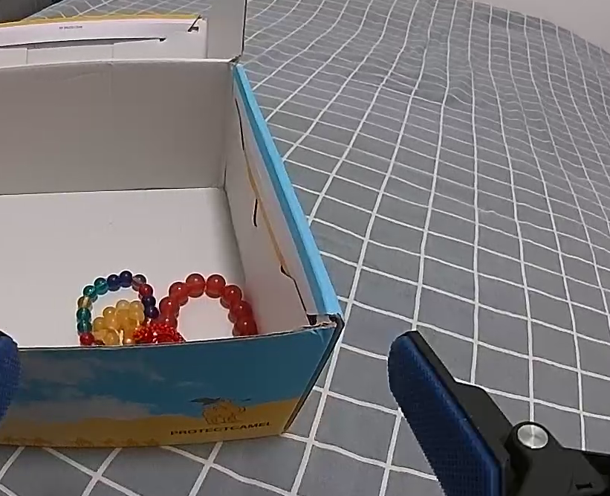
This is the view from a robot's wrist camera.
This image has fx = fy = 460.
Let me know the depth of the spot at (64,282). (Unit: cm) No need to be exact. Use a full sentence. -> The estimated depth of the spot at (64,282) from the camera is 29 centimetres.
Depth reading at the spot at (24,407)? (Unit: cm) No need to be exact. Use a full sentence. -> The z-distance from the camera to the spot at (24,407) is 17 centimetres.
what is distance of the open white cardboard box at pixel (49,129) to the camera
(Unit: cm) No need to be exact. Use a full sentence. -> Judging by eye, the open white cardboard box at pixel (49,129) is 31 centimetres from the camera.
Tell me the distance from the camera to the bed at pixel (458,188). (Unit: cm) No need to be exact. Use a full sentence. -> The distance between the lens and the bed at pixel (458,188) is 48 centimetres.
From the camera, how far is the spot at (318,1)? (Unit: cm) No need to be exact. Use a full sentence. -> The z-distance from the camera to the spot at (318,1) is 93 centimetres.
